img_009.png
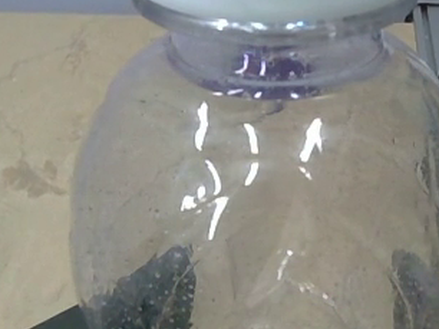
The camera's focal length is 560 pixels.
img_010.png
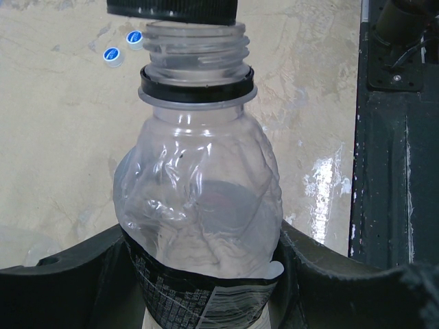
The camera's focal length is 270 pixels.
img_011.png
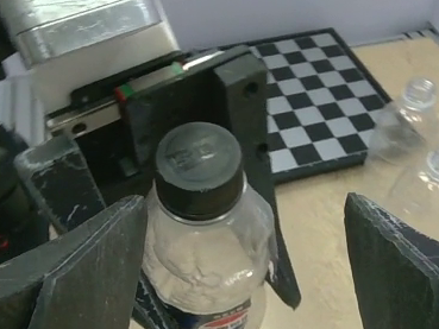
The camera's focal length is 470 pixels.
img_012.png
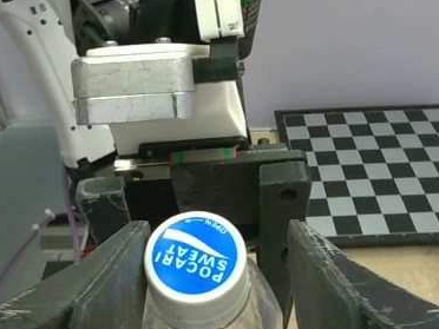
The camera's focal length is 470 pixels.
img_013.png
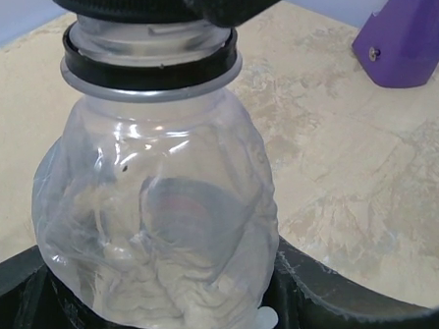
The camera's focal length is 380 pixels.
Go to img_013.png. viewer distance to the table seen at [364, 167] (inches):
19.0
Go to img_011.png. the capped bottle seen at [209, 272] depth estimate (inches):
7.2
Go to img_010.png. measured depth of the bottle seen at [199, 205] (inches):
2.7
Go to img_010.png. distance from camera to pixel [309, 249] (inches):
3.4
